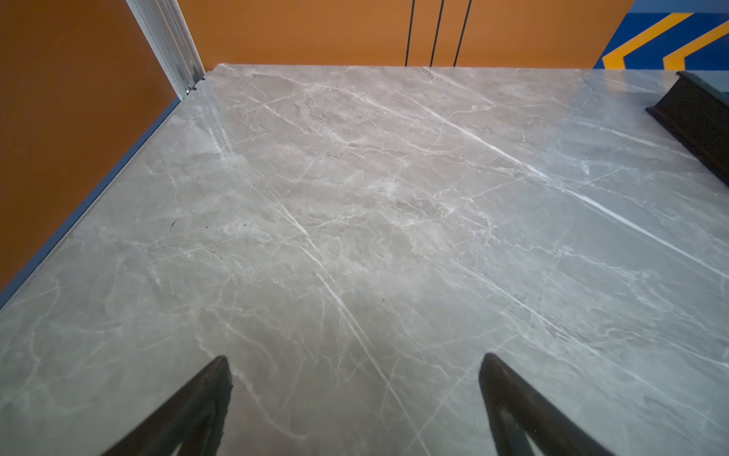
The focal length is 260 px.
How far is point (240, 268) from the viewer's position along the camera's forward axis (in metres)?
0.180

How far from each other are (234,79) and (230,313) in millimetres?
317

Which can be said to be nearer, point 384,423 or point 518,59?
point 384,423

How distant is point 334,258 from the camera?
18.3 cm

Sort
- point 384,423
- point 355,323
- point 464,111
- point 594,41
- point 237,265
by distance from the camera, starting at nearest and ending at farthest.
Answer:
point 384,423, point 355,323, point 237,265, point 464,111, point 594,41

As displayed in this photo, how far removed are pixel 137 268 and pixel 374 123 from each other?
9.58 inches

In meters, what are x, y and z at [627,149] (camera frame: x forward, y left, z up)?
(0.248, -0.266, 0.066)

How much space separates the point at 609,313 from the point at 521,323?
57mm

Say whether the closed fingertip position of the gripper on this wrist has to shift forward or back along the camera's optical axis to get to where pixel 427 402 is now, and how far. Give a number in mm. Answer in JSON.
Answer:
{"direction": "forward", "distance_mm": 38}

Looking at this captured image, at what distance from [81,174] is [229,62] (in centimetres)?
24.9

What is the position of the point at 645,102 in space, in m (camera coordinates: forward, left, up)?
(0.300, -0.342, 0.133)

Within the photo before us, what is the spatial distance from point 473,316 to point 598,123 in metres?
0.272

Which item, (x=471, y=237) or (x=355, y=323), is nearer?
(x=355, y=323)

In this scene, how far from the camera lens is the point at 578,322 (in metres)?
0.154

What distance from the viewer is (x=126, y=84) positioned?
310 mm

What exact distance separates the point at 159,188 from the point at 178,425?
223mm

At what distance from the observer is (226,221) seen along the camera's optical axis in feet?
0.673

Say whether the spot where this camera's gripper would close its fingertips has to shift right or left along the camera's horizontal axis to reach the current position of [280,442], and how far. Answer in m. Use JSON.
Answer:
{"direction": "left", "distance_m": 0.036}

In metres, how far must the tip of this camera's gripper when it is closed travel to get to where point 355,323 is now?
0.063

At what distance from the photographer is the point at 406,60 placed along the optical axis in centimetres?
38.8

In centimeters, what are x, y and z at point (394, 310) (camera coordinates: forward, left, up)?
(16.1, -2.5, -5.1)

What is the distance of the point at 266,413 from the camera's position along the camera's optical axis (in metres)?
0.131

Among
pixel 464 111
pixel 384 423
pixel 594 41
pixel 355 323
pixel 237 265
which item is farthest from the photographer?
pixel 594 41

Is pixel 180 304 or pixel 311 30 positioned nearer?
pixel 180 304

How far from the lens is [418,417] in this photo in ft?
0.422

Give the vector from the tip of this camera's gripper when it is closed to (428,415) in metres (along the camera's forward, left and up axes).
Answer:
(0.035, -0.038, -0.040)

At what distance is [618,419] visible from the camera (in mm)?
127
